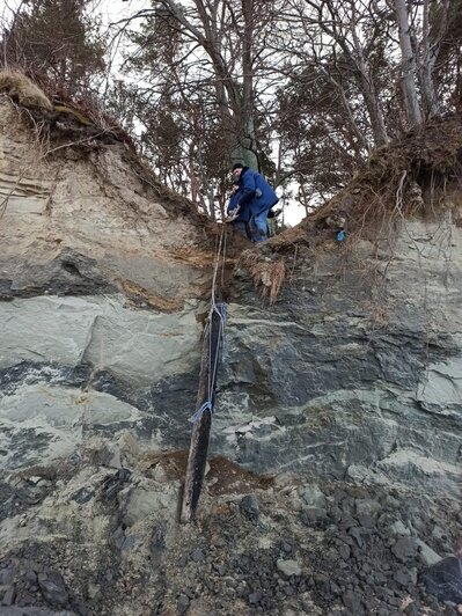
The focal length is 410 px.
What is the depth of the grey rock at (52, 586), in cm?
287.5
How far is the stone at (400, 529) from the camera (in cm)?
358.2
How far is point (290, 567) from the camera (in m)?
3.27
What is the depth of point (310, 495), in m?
3.86
